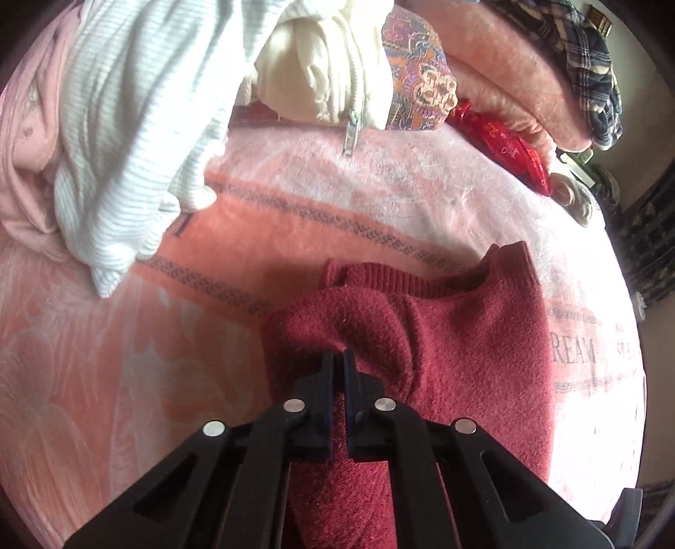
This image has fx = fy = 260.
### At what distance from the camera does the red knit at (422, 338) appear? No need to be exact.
About 145 millimetres from the camera.

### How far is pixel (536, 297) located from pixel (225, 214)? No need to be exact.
~293 millimetres

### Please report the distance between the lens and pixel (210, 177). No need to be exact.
I'd estimate 244 millimetres.

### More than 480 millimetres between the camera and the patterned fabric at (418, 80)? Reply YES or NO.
NO

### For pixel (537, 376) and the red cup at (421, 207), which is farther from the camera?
There isn't a red cup in this view.

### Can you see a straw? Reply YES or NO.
NO

